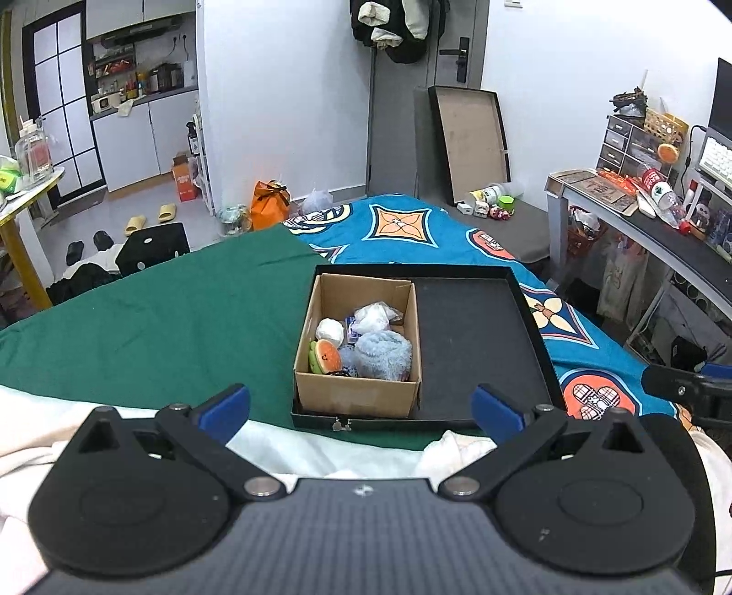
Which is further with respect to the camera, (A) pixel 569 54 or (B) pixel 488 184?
(B) pixel 488 184

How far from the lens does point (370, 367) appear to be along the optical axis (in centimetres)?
40.2

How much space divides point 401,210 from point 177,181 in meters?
1.628

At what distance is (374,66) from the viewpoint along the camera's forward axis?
1429 millimetres

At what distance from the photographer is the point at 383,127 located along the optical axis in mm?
1587

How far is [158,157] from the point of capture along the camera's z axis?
2.016 metres

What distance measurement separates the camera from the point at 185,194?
6.036 ft

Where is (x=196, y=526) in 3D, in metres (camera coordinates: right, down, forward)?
(-0.028, 0.038, 0.044)

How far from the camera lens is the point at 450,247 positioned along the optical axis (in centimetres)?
73.0

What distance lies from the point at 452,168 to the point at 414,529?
102.8 centimetres

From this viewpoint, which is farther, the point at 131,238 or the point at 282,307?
the point at 131,238

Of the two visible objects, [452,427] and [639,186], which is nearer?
[452,427]

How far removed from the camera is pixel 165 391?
439mm

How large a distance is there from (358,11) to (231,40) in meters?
0.554

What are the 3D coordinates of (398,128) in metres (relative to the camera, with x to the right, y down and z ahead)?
(0.179, -0.852, 1.489)

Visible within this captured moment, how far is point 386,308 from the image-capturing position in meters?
0.490

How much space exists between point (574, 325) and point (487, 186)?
25.63 inches

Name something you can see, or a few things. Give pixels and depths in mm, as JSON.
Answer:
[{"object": "blue patterned cover", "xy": [412, 229], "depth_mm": 784}, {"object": "cardboard box", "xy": [357, 393], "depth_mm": 370}, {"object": "fluffy blue cloth", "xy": [384, 356], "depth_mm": 402}, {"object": "black tray", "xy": [476, 339], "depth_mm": 527}, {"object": "desk", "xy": [649, 224], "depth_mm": 458}, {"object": "watermelon plush", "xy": [325, 356], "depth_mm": 426}]
